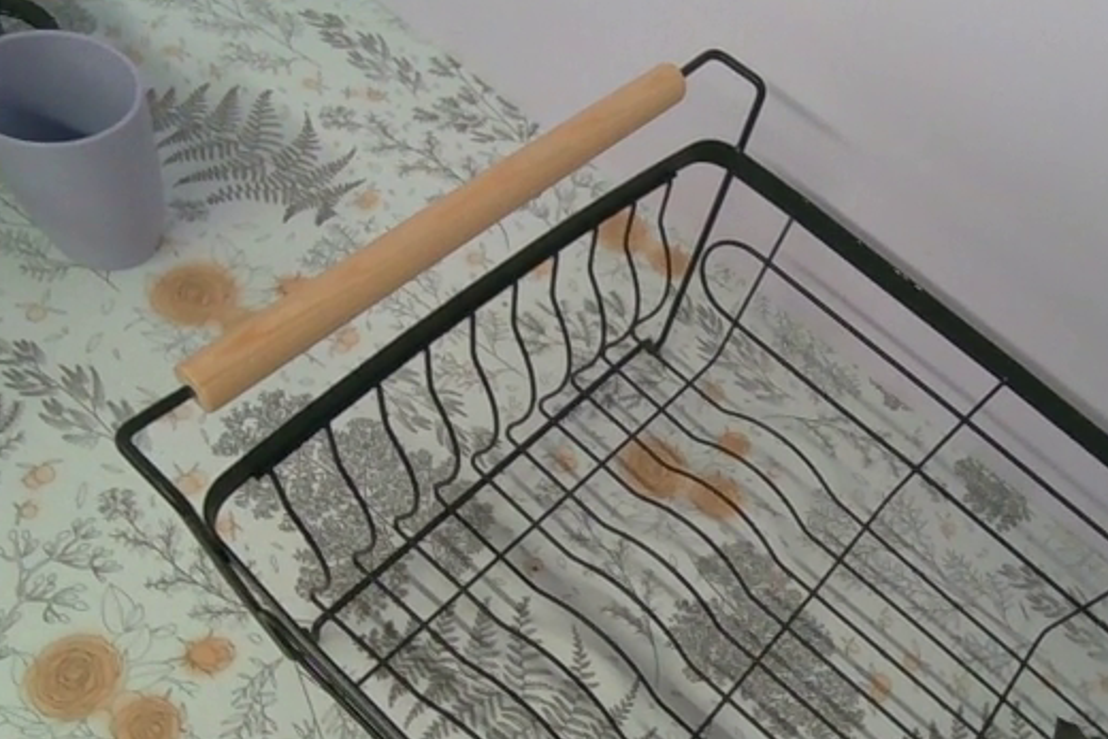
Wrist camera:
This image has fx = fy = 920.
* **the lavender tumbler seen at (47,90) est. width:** 7.8 cm
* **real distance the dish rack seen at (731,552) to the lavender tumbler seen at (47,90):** 43.4 cm
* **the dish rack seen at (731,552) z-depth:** 52.7 cm
